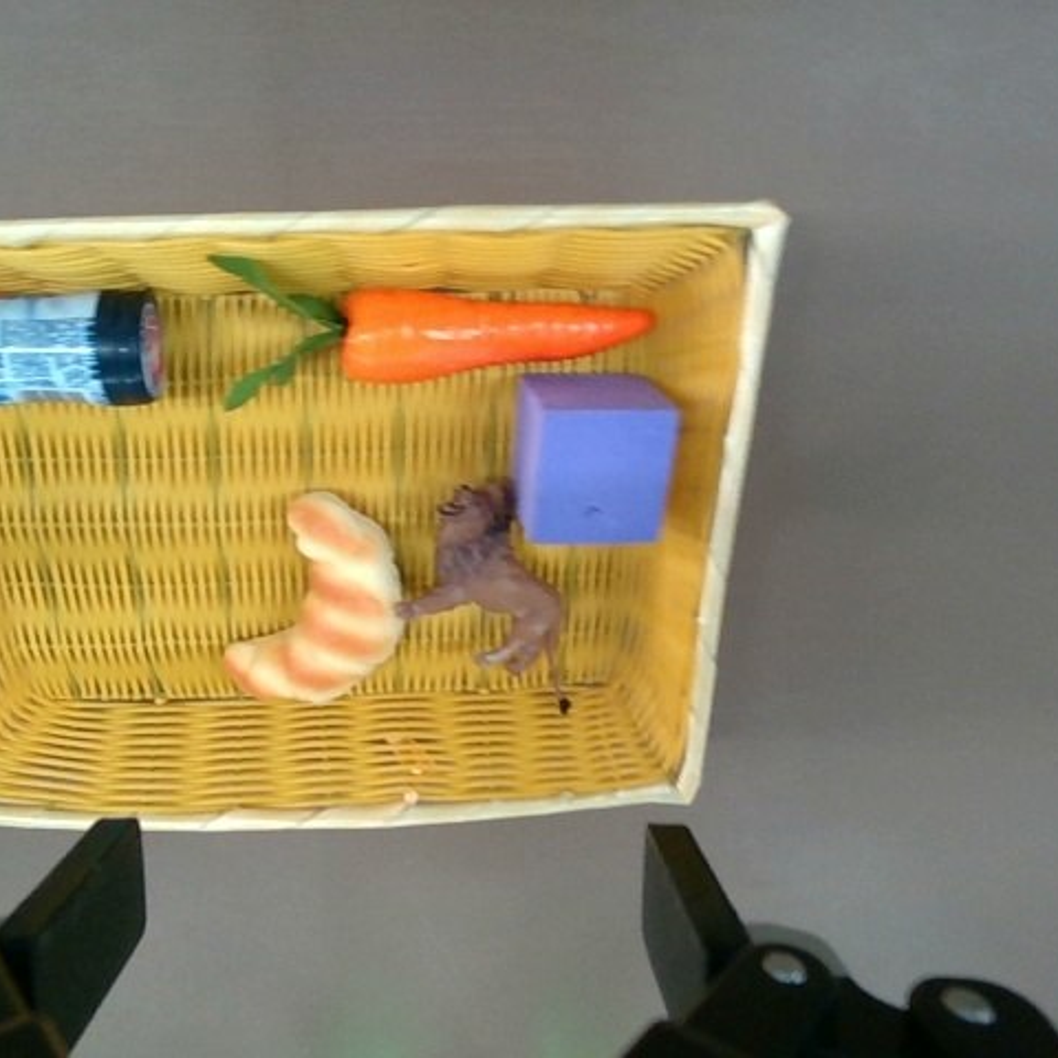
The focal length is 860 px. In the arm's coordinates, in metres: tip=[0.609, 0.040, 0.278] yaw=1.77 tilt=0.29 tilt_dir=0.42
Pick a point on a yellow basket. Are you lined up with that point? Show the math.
Yellow basket: pixel (60, 563)
Going straight down, the gripper lands at: (393, 436)
Offset right in the image ≈ -0.171 m
Offset up in the image ≈ -0.061 m
Image right, in the arm's axes = (cos(yaw), sin(yaw)) = (cos(1.77), sin(1.77)) = (-0.198, 0.980)
Image up, in the arm's axes = (-sin(yaw), cos(yaw)) = (-0.980, -0.198)
Move = offset right * image right + offset up * image up = -0.171 * (-0.198, 0.980) + (-0.061) * (-0.980, -0.198) = (0.094, -0.156) m
Target = tip + move = (0.609, 0.040) + (0.094, -0.156) = (0.703, -0.116) m
Length of the move = sqrt(0.094^2 + (-0.156)^2) = 0.182 m
Lined up (within 0.02 m)? 0.182 >= 0.02, so no
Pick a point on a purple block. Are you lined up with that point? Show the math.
Purple block: pixel (598, 435)
Going straight down, the gripper lands at: (393, 436)
Offset right in the image ≈ 0.088 m
Offset up in the image ≈ 0.015 m
Image right, in the arm's axes = (cos(yaw), sin(yaw)) = (cos(1.77), sin(1.77)) = (-0.198, 0.980)
Image up, in the arm's axes = (-sin(yaw), cos(yaw)) = (-0.980, -0.198)
Move = offset right * image right + offset up * image up = 0.088 * (-0.198, 0.980) + 0.015 * (-0.980, -0.198) = (-0.032, 0.083) m
Target = tip + move = (0.609, 0.040) + (-0.032, 0.083) = (0.577, 0.123) m
Length of the move = sqrt((-0.032)^2 + 0.083^2) = 0.089 m
Lined up (within 0.02 m)? 0.089 >= 0.02, so no
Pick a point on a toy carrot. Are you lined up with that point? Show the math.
Toy carrot: pixel (402, 336)
Going straight down, the gripper lands at: (393, 436)
Offset right in the image ≈ 0.006 m
Offset up in the image ≈ 0.055 m
Image right, in the arm's axes = (cos(yaw), sin(yaw)) = (cos(1.77), sin(1.77)) = (-0.198, 0.980)
Image up, in the arm's axes = (-sin(yaw), cos(yaw)) = (-0.980, -0.198)
Move = offset right * image right + offset up * image up = 0.006 * (-0.198, 0.980) + 0.055 * (-0.980, -0.198) = (-0.055, -0.005) m
Target = tip + move = (0.609, 0.040) + (-0.055, -0.005) = (0.554, 0.035) m
Length of the move = sqrt((-0.055)^2 + (-0.005)^2) = 0.055 m
Lined up (within 0.02 m)? 0.055 >= 0.02, so no
